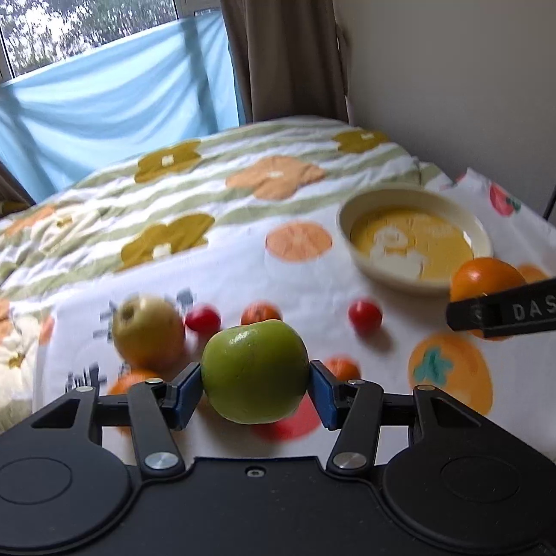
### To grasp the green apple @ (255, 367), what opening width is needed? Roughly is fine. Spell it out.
Five centimetres

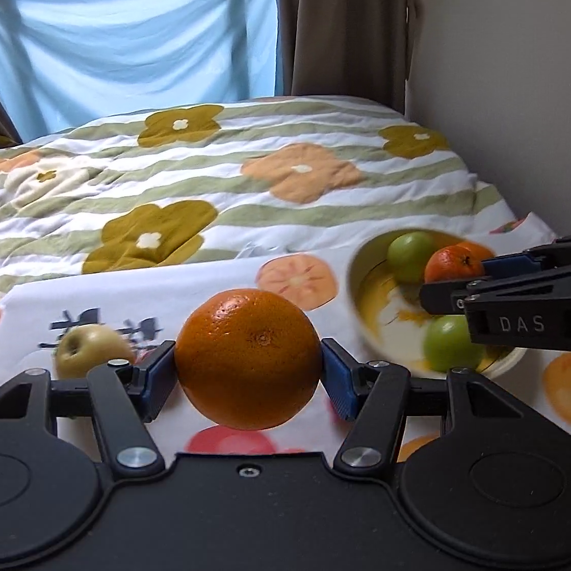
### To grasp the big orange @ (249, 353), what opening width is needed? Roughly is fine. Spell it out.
Five centimetres

